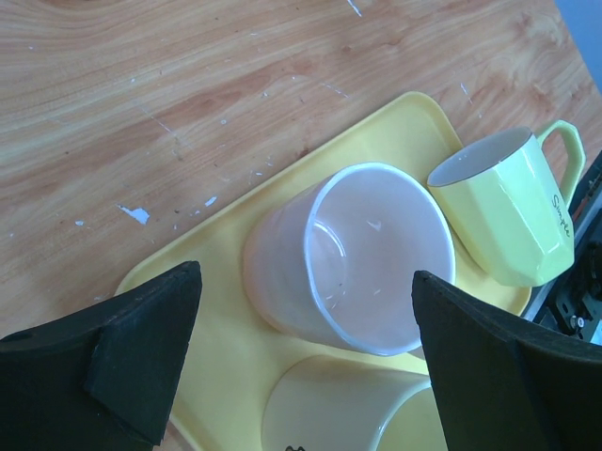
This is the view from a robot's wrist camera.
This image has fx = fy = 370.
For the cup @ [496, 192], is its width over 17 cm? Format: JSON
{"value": false}
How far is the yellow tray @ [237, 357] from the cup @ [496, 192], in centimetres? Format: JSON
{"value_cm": 20.3}
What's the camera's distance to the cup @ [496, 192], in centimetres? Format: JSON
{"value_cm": 25.3}
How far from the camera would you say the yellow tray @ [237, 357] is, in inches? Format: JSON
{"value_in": 8.4}
